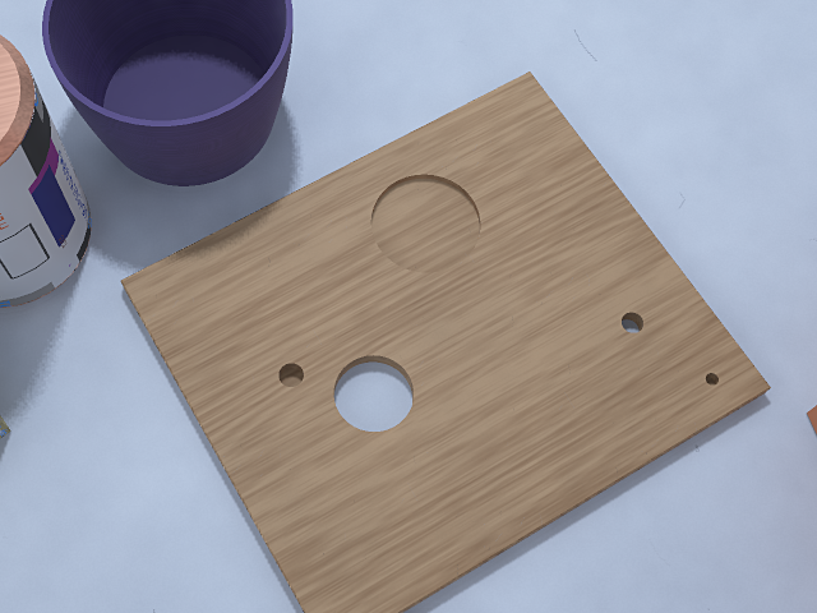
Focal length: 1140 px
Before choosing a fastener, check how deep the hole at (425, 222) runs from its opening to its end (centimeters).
0.4 cm
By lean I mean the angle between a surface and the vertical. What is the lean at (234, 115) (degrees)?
3°
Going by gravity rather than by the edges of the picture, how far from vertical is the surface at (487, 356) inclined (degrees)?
90°
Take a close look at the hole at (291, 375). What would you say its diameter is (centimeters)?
1.0 cm
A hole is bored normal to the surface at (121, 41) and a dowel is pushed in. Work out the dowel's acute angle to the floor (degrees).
12°
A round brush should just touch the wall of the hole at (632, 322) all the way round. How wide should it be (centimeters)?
0.9 cm
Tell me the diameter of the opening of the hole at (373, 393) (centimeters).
3.3 cm
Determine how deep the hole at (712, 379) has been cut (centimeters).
0.5 cm
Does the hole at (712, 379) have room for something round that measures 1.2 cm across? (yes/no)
no
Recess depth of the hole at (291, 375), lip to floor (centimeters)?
0.7 cm
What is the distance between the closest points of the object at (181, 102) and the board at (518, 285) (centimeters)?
2.4 cm
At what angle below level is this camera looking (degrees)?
67°
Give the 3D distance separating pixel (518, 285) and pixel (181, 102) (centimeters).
17.7 cm
